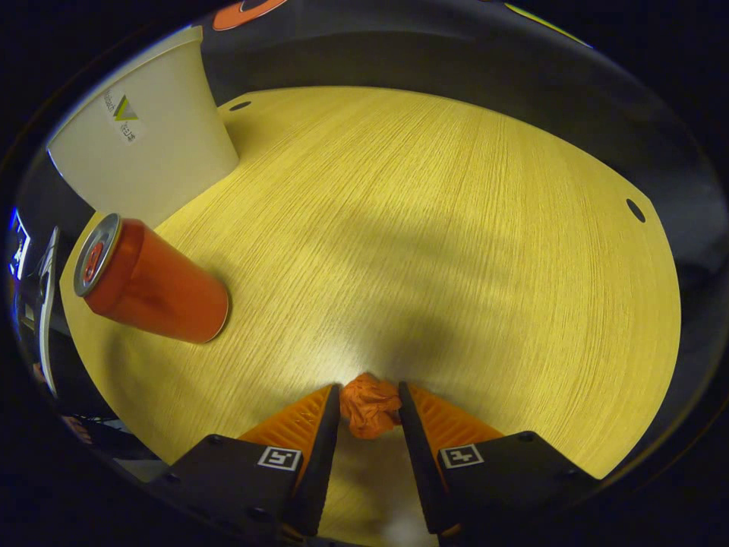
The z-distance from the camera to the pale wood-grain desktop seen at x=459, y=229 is 19 centimetres.
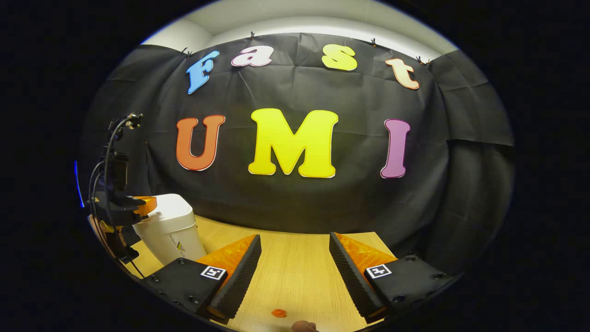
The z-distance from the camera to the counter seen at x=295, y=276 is 37 centimetres.
